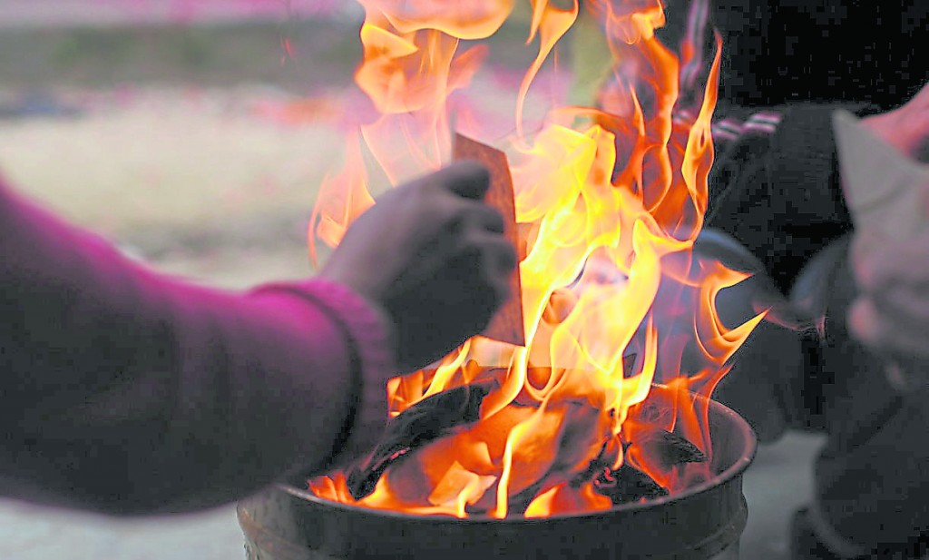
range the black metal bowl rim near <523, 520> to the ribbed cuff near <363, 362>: 119 mm
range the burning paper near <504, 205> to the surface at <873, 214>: 204 mm
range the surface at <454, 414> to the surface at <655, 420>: 130 mm
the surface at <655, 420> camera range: 961 mm
